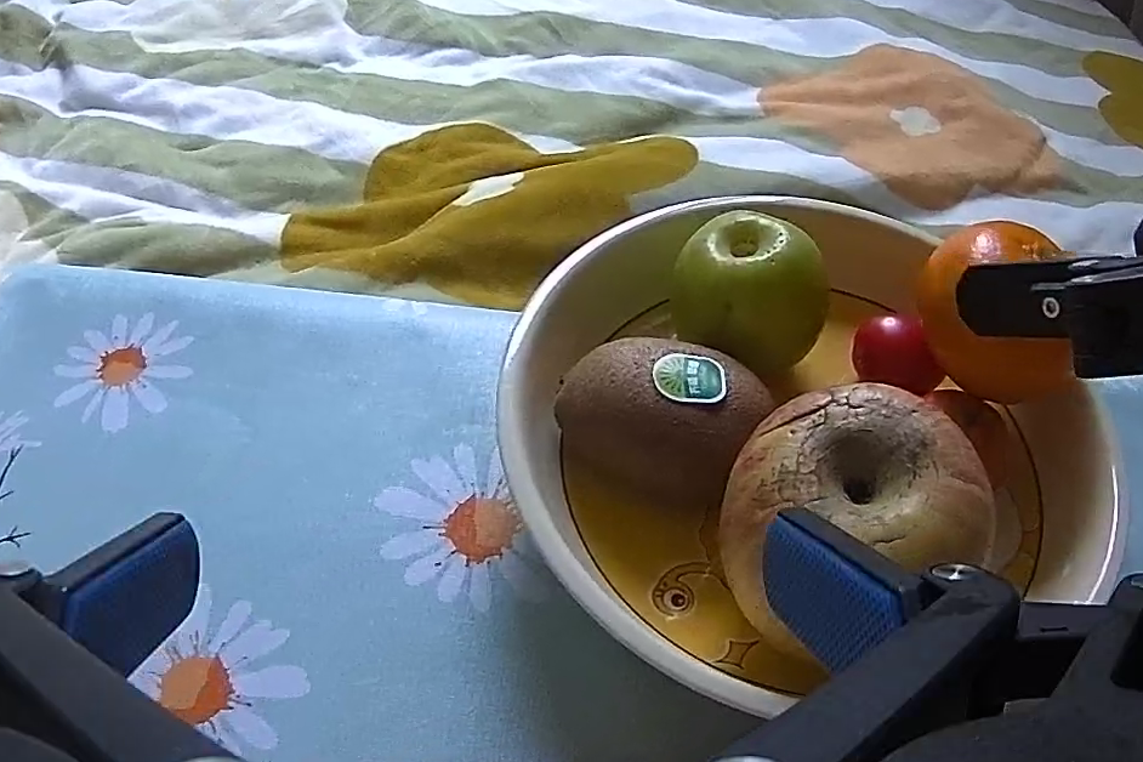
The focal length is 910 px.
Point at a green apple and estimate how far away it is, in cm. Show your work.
Position in the image: (746, 288)
Edges: (677, 254), (824, 321)
Size in the image = √((824 − 677)² + (321 − 254)²) = 162 px
Physical size ≈ 5.2 cm
Distance from the camera = focal length × physical size ÷ size in the image = 910 × 5.2 ÷ 162 = 29.2 cm
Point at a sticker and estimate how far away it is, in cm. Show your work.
Position in the image: (692, 381)
Edges: (651, 376), (725, 379)
Size in the image = √((725 − 651)² + (379 − 376)²) = 74 px
Physical size ≈ 2.2 cm
Distance from the camera = focal length × physical size ÷ size in the image = 910 × 2.2 ÷ 74 = 27.1 cm
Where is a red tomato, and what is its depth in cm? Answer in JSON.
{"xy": [888, 347], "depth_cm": 27.7}
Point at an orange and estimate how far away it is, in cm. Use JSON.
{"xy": [995, 370], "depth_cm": 24.0}
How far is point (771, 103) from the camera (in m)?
0.773
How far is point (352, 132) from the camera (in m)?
0.753
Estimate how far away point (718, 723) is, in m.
0.217
